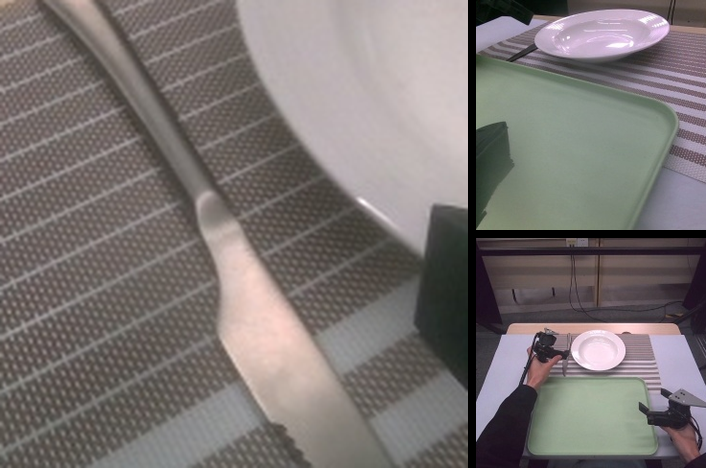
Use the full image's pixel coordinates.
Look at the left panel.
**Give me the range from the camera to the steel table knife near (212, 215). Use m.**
0.161m from the camera.

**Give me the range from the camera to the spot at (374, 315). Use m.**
0.155m from the camera.

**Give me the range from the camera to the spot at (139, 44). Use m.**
0.189m from the camera.

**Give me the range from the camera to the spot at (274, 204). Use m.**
0.167m from the camera.

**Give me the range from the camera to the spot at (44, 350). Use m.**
0.140m from the camera.

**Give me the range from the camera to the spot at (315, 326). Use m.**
0.152m from the camera.

